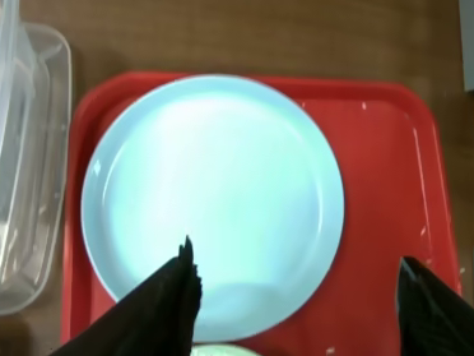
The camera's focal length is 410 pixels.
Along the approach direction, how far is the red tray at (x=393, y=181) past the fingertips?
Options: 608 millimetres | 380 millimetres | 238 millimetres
238 millimetres
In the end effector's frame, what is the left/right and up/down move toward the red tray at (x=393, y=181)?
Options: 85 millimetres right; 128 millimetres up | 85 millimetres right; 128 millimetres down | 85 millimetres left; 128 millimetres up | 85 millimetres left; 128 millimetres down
85 millimetres right; 128 millimetres down
